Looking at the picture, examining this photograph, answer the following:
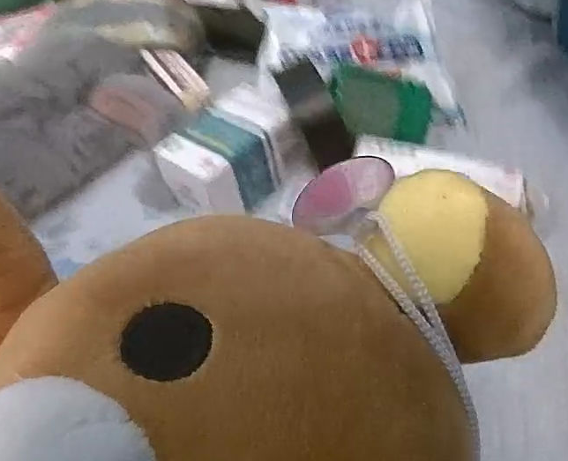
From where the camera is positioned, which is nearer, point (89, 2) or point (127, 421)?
point (127, 421)

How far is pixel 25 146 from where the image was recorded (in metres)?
0.27

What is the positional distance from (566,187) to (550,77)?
0.310ft

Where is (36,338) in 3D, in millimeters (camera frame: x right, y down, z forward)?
(-35, 15, 72)

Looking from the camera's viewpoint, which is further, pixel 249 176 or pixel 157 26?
pixel 157 26

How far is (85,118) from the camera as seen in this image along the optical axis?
28.3cm

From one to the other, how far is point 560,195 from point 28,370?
0.806 ft

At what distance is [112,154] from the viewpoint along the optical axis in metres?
0.29

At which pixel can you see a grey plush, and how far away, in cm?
(48, 123), 27.5 cm

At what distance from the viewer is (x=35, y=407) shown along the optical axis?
6.2cm

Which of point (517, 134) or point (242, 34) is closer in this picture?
point (517, 134)

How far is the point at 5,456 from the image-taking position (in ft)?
0.19

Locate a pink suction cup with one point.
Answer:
[344,194]

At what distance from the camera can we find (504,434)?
177 millimetres

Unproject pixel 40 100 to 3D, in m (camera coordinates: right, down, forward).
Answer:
(-0.133, -0.081, 0.284)

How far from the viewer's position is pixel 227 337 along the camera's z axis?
0.232 ft

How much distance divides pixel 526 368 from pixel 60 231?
0.770ft

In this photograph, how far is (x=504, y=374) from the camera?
0.19 metres
